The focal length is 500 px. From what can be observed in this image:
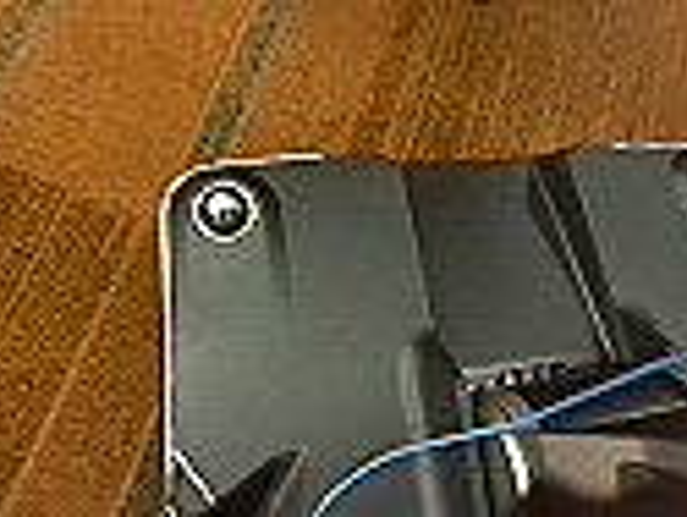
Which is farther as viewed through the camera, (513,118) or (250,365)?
(513,118)

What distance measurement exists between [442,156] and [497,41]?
0.880 feet

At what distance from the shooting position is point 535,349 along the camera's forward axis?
0.47 meters

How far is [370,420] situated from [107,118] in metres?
0.60

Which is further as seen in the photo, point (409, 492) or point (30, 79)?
point (30, 79)

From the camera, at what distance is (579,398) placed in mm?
336

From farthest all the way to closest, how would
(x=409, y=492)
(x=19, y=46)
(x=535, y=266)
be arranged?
(x=19, y=46)
(x=535, y=266)
(x=409, y=492)

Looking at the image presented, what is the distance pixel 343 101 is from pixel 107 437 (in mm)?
590

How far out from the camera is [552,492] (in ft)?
1.05

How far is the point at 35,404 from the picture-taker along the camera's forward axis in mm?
658

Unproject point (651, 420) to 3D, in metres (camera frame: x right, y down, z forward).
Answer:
(0.199, 0.105, 0.309)

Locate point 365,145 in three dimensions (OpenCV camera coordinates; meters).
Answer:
(0.036, -0.180, 0.797)

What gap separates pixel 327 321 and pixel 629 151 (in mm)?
393

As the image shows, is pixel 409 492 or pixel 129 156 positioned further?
pixel 129 156

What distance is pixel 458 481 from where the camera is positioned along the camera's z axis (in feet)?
1.24

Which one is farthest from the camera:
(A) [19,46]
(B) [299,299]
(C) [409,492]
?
(A) [19,46]

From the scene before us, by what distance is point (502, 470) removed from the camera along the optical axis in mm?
351

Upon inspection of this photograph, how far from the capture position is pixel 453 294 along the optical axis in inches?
18.92

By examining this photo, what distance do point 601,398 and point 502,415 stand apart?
0.07 m

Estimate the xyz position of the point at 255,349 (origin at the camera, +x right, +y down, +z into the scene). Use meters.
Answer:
(-0.072, 0.075, 0.418)

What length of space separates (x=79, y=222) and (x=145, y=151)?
134mm

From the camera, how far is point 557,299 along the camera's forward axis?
0.49 metres

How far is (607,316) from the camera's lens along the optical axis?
1.561ft
